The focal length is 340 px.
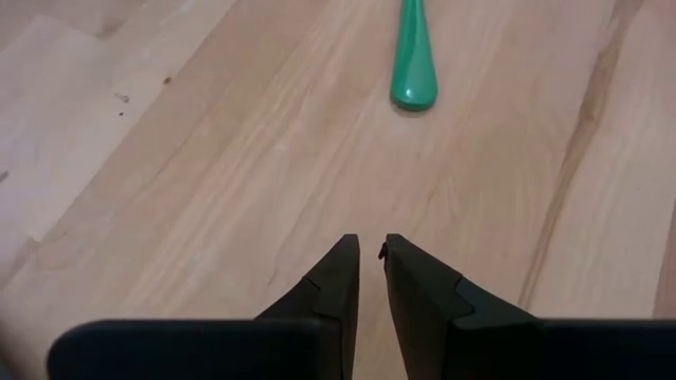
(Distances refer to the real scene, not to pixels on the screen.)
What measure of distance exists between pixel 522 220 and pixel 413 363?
0.10 m

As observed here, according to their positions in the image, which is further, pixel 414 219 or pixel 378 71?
pixel 378 71

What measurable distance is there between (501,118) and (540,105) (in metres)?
0.02

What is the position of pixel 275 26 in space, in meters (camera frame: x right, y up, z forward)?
(-0.036, 0.091, 0.186)

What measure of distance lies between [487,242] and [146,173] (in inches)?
6.11

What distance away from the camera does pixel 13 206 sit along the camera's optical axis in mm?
152

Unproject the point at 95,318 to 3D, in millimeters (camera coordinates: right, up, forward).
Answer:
(-98, -50, 136)

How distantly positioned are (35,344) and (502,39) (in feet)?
0.83

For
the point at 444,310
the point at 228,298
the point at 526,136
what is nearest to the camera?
the point at 444,310

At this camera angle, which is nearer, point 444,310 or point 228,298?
point 444,310

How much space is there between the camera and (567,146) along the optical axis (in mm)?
159

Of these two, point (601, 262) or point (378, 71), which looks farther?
point (378, 71)

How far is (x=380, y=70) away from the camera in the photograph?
17.5cm

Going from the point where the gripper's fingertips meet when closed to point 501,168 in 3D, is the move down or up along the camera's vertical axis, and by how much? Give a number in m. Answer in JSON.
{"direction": "up", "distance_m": 0.030}

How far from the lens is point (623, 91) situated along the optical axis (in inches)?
6.65

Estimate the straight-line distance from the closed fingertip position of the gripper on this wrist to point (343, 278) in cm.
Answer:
3.6

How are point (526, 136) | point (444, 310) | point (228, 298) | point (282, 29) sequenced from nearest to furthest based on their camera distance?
point (444, 310)
point (228, 298)
point (526, 136)
point (282, 29)

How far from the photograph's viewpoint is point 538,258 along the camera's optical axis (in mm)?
141

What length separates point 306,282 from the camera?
72 mm

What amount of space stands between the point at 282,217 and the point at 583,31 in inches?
7.37

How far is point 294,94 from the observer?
0.560ft

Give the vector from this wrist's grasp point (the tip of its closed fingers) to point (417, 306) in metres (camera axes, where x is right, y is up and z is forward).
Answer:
(0.007, -0.006, -0.034)

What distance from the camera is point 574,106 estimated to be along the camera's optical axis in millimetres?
166

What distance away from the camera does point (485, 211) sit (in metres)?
0.15

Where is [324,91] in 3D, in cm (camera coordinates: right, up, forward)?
(-0.8, 5.1, 17.1)

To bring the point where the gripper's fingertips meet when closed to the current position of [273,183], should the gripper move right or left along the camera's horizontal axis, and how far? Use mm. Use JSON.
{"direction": "left", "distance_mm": 41}

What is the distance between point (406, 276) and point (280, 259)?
0.07m
